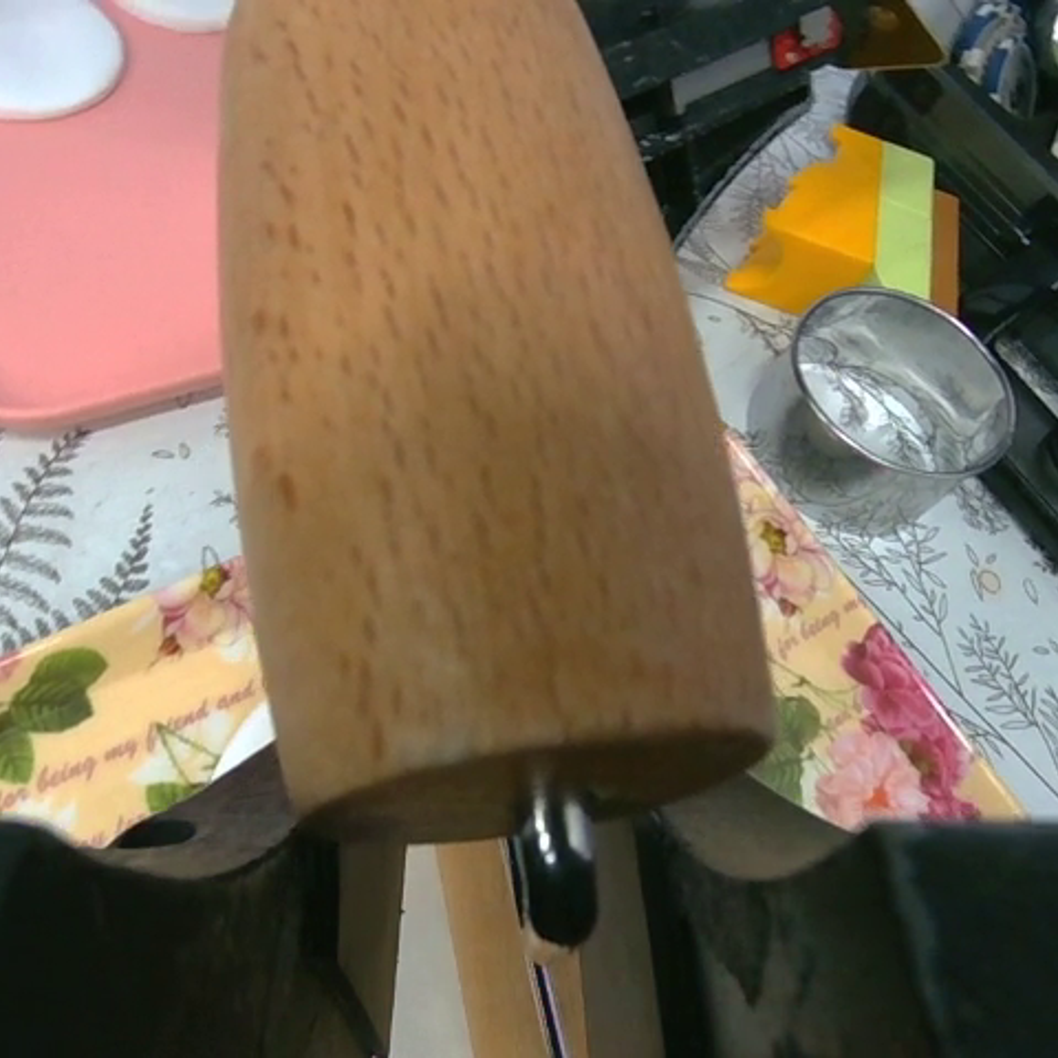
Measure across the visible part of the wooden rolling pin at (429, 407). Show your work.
True size ≈ 3.9 cm
Endpoints: (233, 442), (702, 360)
Size in the image = √((702 - 233)² + (442 - 360)²) = 476 px
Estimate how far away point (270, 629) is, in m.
0.073
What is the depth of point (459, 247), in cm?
7.4
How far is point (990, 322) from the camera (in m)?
0.310
